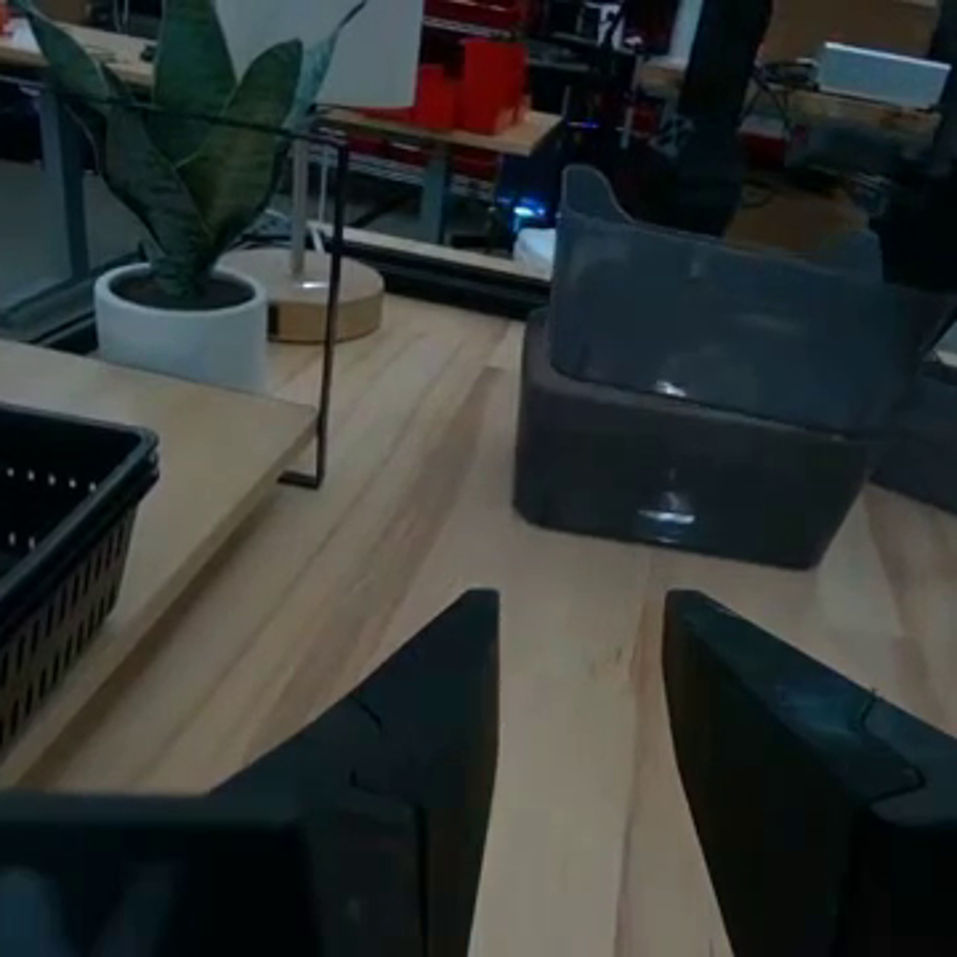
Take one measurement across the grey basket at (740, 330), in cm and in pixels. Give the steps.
Actual span ≈ 18.4 cm
Edges: (557, 264), (905, 389)
Span in pixels = √((905 − 557)² + (389 − 264)²) = 370 px
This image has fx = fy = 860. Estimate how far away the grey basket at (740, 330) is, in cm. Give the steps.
Depth = focal length × actual span ÷ span in pixels = 860 × 18.4 ÷ 370 = 42.8 cm
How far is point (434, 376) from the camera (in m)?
0.637
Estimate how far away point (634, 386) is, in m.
0.436
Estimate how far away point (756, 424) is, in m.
0.434
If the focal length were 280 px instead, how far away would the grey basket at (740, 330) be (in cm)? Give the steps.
Depth = focal length × actual span ÷ span in pixels = 280 × 18.4 ÷ 370 = 13.9 cm
